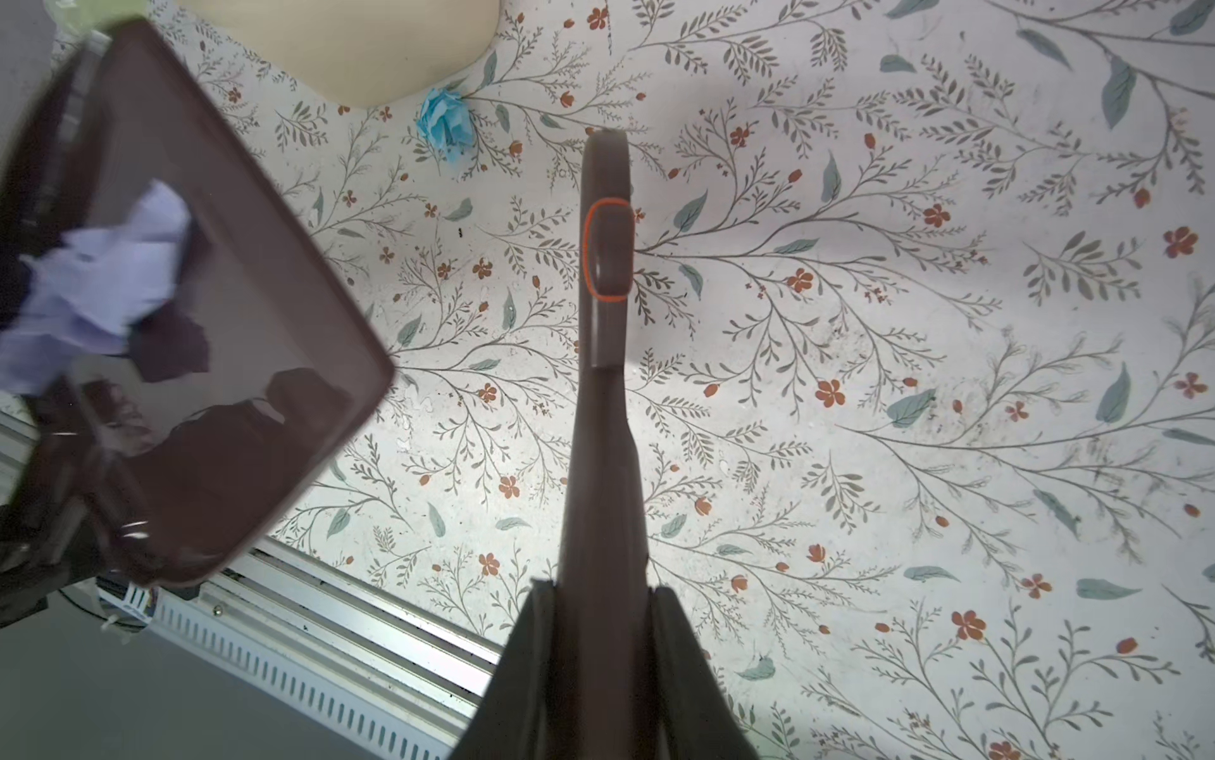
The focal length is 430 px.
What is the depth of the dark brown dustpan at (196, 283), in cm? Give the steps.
Actual size ≈ 16.0 cm
Opposite edges: (196, 85), (196, 581)
Size in the image = 581 - 85 = 496 px
Depth = focal length · actual size / size in the image = 430 · 16.0 / 496 = 13.9 cm
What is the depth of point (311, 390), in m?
0.130
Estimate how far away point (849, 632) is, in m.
0.291
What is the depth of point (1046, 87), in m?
0.265
